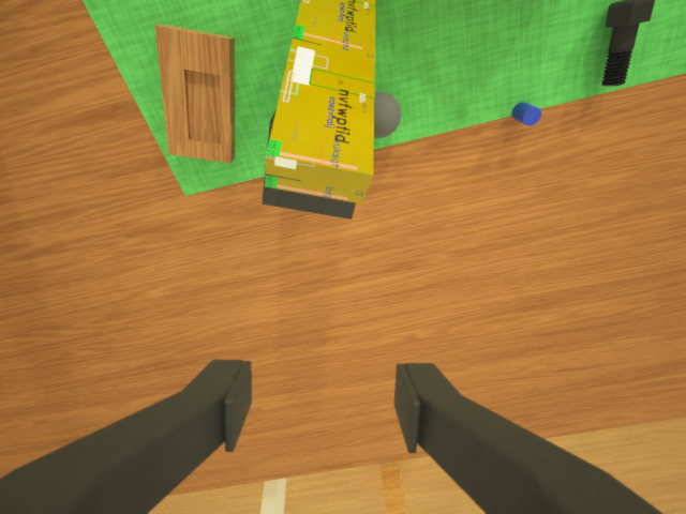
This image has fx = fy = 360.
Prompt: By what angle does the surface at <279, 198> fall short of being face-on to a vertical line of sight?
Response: roughly 0 degrees

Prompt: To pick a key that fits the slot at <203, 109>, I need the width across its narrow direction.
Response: roughly 0.031 meters

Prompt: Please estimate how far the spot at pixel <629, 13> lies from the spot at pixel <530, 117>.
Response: roughly 0.105 meters

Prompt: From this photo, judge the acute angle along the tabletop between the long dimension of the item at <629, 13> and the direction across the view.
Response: roughly 79 degrees

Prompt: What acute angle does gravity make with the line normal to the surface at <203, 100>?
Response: roughly 0 degrees

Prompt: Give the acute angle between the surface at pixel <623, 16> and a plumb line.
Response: roughly 30 degrees

